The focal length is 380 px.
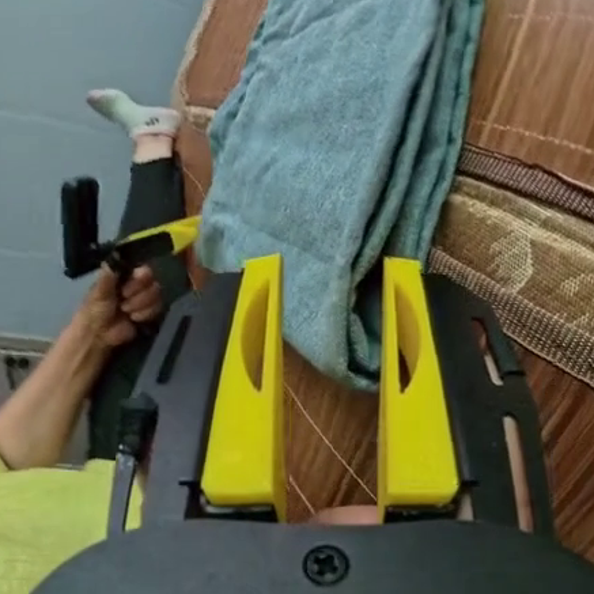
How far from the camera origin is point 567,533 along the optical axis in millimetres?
98

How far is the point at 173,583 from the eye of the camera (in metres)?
0.045

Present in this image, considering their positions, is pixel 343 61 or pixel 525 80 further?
pixel 343 61

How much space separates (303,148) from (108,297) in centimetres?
29.9

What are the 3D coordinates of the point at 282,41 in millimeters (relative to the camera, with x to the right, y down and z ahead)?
(-18, -231, 297)

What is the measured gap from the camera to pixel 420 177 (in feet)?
0.482

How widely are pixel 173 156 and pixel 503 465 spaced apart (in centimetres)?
73.9

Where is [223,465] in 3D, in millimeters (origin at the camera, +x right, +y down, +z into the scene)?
(-14, 31, 66)

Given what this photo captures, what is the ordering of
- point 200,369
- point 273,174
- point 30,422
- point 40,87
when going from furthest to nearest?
point 40,87 > point 30,422 > point 273,174 > point 200,369

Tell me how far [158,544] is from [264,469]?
23 millimetres

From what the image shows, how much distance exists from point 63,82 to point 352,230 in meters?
1.368

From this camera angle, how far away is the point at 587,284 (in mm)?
101

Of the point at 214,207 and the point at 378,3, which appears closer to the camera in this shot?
the point at 378,3

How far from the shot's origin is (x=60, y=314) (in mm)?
1395

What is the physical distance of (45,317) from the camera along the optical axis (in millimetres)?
1373

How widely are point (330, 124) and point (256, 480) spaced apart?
0.206m

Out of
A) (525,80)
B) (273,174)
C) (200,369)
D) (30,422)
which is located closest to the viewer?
(200,369)

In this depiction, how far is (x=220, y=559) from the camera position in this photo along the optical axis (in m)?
0.048

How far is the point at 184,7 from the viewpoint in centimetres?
106.1

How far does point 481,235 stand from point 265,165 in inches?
7.32

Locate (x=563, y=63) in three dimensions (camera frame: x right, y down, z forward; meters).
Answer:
(0.103, -0.091, 0.106)

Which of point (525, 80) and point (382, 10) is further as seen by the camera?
point (382, 10)

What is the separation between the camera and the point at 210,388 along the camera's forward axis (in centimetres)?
7.9
